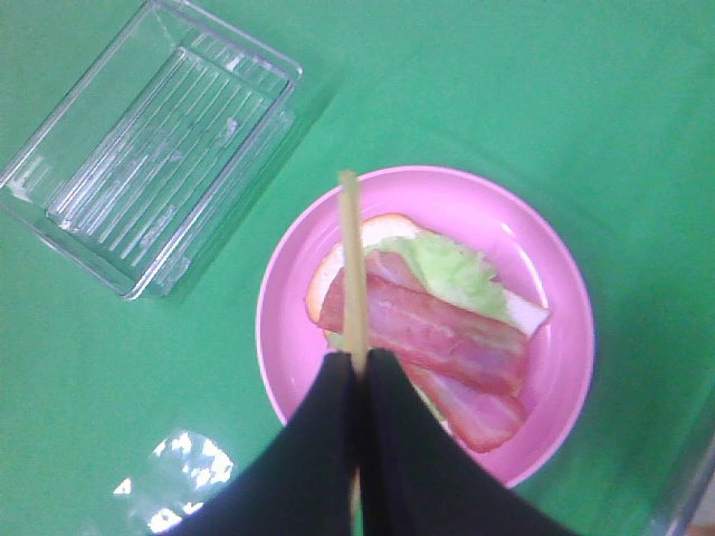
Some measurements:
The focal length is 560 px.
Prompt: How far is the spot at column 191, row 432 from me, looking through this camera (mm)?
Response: Approximately 371 mm.

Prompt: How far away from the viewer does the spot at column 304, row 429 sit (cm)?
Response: Approximately 8 cm.

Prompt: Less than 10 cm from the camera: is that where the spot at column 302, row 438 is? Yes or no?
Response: Yes.

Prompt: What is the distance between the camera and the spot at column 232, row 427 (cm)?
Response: Approximately 37 cm.

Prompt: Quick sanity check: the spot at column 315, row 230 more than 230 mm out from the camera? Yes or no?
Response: Yes.

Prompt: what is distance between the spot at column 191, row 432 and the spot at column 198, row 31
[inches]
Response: Approximately 12 in.

